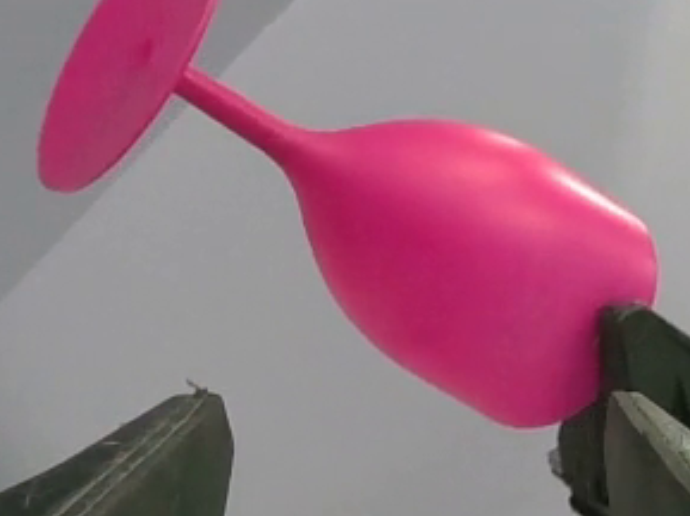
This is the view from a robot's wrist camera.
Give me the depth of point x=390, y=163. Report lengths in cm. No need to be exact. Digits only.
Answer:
25
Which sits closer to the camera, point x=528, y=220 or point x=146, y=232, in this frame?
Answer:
point x=528, y=220
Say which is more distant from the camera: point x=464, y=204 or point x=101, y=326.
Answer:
point x=101, y=326
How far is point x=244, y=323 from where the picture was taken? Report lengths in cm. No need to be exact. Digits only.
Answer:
97
